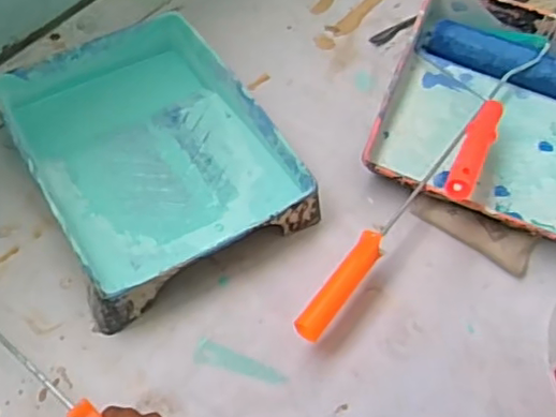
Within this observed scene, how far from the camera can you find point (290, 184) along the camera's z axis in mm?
744

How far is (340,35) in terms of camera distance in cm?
93.0

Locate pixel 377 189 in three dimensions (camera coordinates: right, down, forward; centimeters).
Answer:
(11.9, -2.7, 78.9)

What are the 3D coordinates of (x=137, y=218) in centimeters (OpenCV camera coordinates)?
(-15.8, 0.9, 71.0)

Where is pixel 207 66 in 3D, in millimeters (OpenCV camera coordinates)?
(-95, -191, 830)

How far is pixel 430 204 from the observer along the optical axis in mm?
779

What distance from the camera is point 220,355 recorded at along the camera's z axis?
2.212ft

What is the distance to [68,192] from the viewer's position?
717 millimetres

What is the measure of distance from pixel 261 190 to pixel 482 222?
0.262 m

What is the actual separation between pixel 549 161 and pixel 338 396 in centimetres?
40.1

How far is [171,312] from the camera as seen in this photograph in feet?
2.268

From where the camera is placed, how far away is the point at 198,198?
731 millimetres

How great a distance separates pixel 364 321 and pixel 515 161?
291 millimetres

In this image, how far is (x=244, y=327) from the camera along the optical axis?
2.273 feet

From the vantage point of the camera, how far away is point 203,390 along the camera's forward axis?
657mm

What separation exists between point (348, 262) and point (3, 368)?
0.368 m
